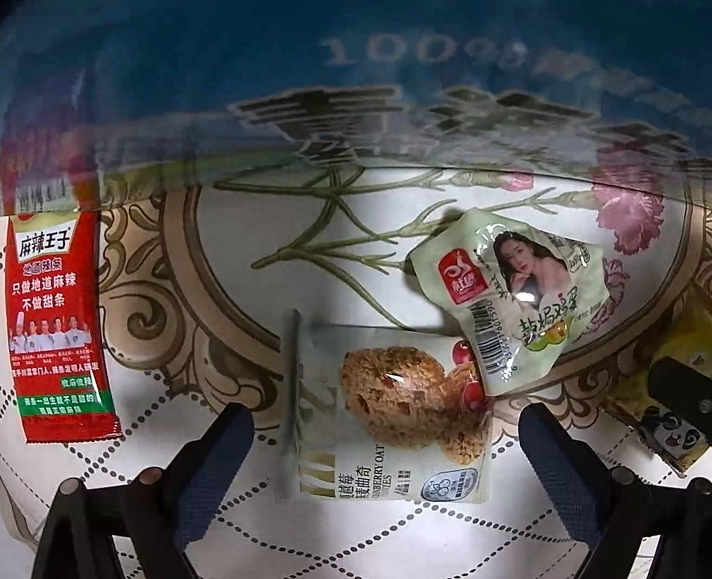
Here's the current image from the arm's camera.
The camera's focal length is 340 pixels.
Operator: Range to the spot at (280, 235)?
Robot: The distance from the camera to the spot at (280, 235) comes out to 11.9 centimeters.
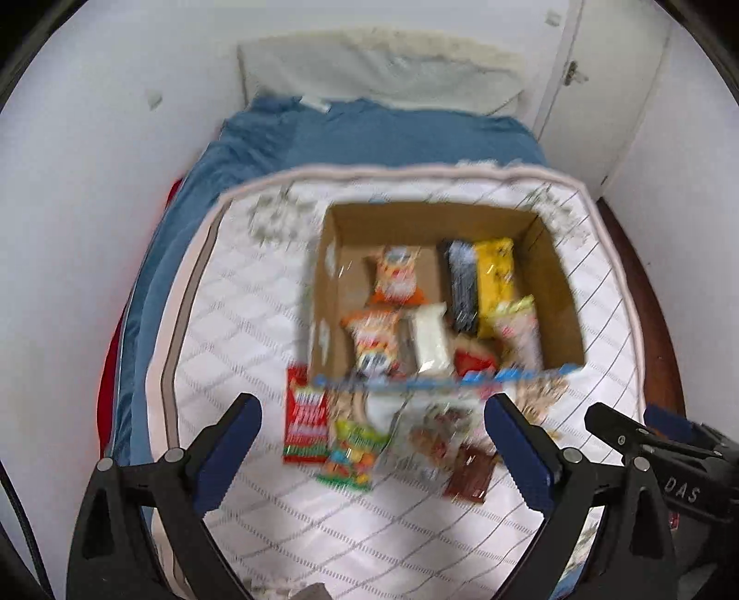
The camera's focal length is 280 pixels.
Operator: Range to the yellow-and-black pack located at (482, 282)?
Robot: The distance from the camera to the yellow-and-black pack located at (482, 282) comes out to 39.4 centimeters.
